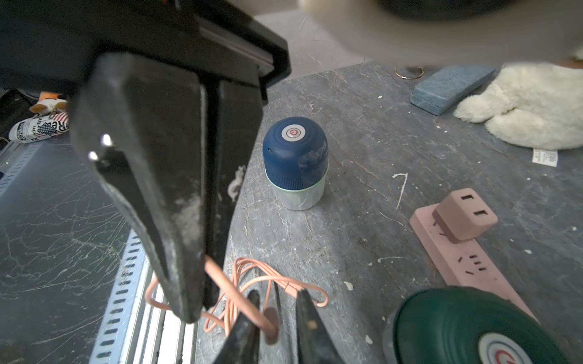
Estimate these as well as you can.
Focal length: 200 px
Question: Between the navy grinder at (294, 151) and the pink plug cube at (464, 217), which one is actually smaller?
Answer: the pink plug cube

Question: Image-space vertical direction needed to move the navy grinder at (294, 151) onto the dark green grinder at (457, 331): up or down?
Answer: down

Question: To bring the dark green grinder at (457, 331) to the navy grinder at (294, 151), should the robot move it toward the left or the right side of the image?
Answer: left

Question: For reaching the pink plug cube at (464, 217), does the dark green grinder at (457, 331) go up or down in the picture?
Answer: up

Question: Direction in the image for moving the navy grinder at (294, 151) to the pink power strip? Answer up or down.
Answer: down

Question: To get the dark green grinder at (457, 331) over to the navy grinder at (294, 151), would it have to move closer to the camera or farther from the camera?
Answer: farther

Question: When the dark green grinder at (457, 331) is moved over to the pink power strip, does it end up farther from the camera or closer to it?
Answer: farther

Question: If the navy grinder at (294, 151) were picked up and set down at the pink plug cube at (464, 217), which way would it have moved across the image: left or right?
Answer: right

